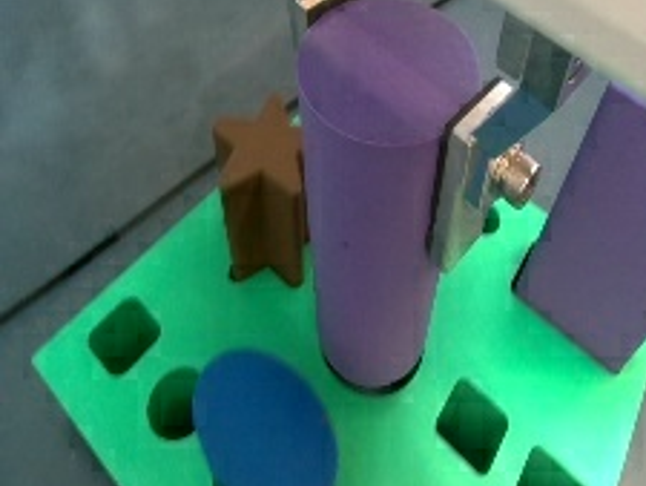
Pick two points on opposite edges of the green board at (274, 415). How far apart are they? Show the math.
Actual size ≈ 25.5 cm
Edge pixels: (68, 408), (633, 429)
Size in pixels = √((633 − 68)² + (429 − 408)²) = 565 px
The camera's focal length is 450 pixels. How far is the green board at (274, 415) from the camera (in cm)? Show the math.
Distance from the camera = focal length × actual size / size in pixels = 450 × 25.5 / 565 = 20.3 cm
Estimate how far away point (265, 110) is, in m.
0.22
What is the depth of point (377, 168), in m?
0.12
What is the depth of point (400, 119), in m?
0.12
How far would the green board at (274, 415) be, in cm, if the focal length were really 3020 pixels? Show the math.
Distance from the camera = focal length × actual size / size in pixels = 3020 × 25.5 / 565 = 136.3 cm
